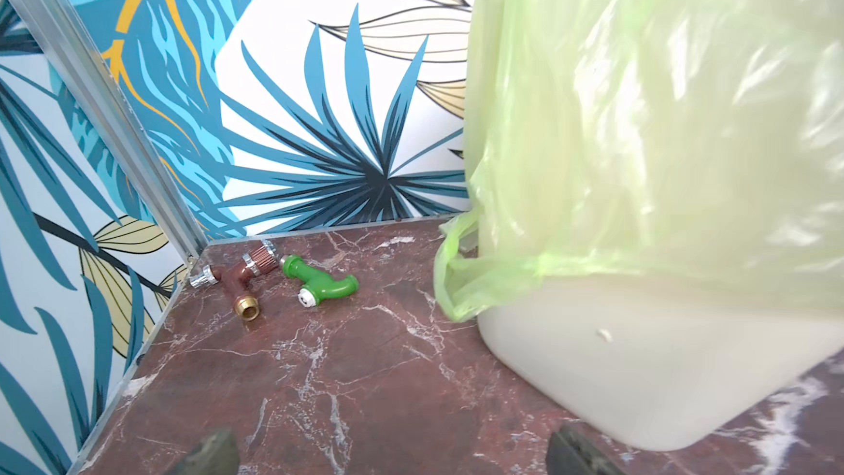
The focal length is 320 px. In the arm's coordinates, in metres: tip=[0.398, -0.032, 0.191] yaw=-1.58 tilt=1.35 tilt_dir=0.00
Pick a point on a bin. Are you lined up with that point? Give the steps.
Bin: pixel (656, 368)
Spot straight below the gripper: below the picture
Error right in the picture ≈ 0.142 m
Error up in the picture ≈ 0.058 m
Picture right, in the arm's axes = (cos(yaw), sin(yaw)) = (cos(-1.58), sin(-1.58)) = (-0.009, -1.000)
Picture up, in the arm's axes = (-sin(yaw), cos(yaw)) = (1.000, -0.009)
Move = error right · picture right + error up · picture up = 0.142 · (-0.009, -1.000) + 0.058 · (1.000, -0.009) = (0.057, -0.143) m
Target = tip + move = (0.398, -0.032) + (0.057, -0.143) = (0.455, -0.175) m
Distance to move = √(0.057² + (-0.143)²) = 0.154 m
Lined up (within 0.02 m)? 0.154 ≥ 0.02, so no
